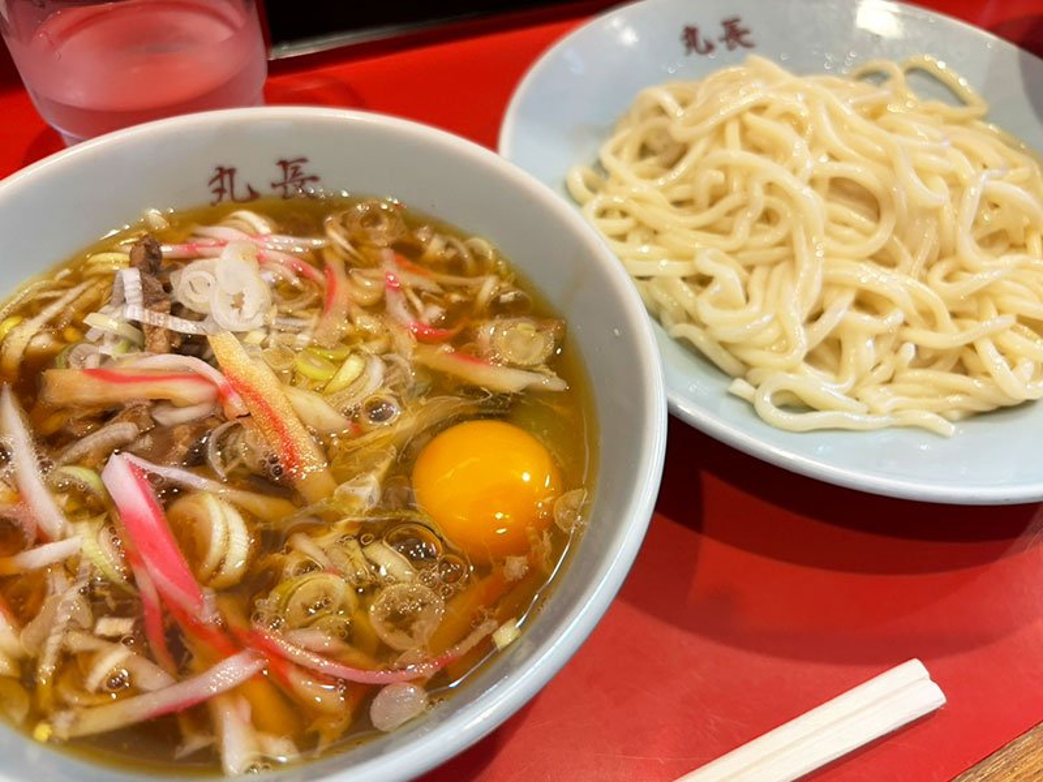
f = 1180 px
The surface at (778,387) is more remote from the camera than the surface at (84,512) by 78 millimetres.
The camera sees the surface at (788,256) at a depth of 422 millimetres.
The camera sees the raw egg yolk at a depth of 317 millimetres.
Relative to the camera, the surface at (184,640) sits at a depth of 285 millimetres.
